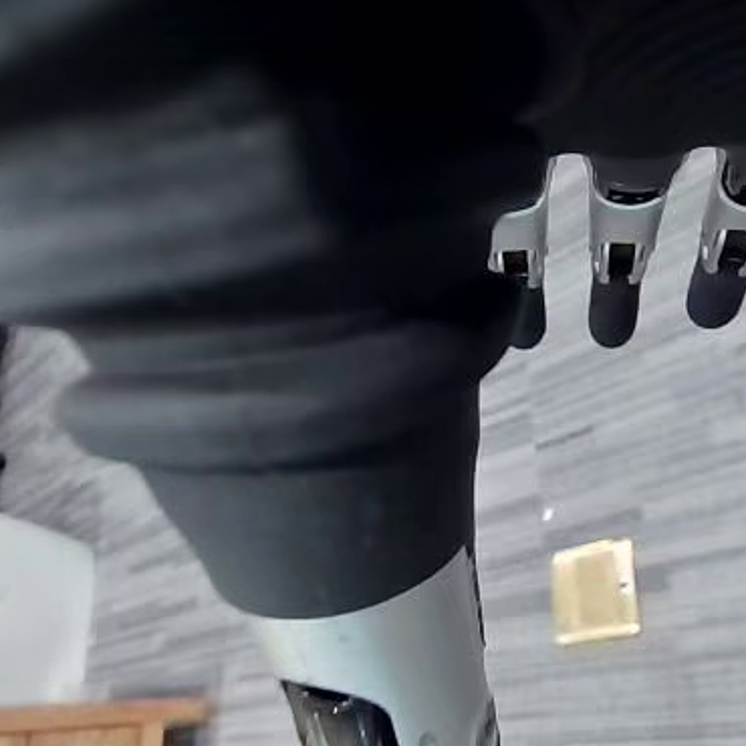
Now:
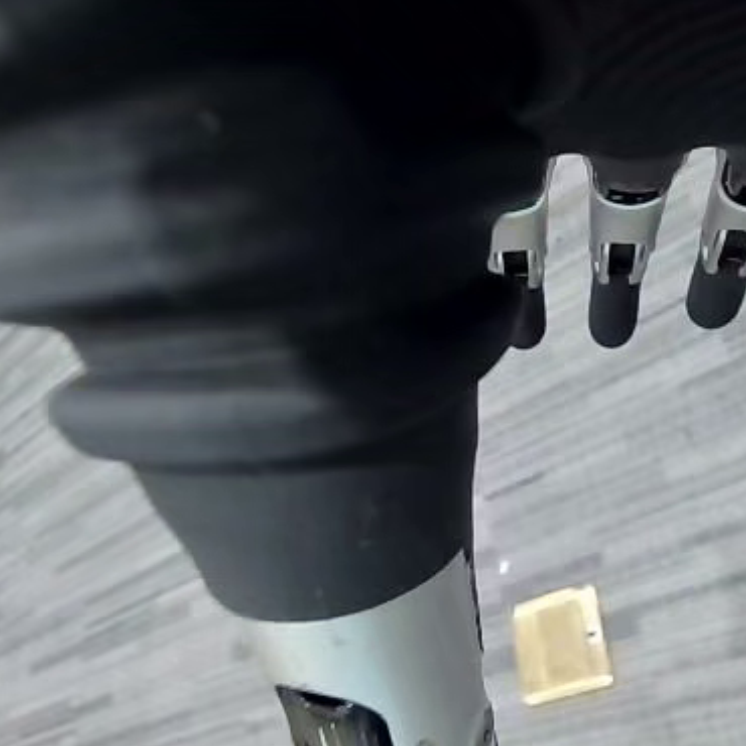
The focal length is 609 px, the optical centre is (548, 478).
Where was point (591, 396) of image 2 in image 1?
[644, 353]
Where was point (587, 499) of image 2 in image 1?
[631, 455]
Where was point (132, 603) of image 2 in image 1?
hidden
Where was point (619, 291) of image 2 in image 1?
on the gripper
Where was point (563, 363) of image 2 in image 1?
hidden
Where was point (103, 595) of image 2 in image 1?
hidden
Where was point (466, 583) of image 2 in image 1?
on the gripper
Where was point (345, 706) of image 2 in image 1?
on the gripper
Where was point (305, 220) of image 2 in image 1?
on the gripper
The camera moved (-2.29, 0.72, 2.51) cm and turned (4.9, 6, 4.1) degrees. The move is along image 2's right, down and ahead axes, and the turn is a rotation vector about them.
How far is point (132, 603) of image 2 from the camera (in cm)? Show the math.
Match in image 1: hidden, so can't triangulate
Estimated depth ~ 111.7 cm
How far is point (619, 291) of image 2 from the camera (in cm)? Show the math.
Match in image 1: it moves with the camera, so can't triangulate
Estimated depth ~ 18.9 cm
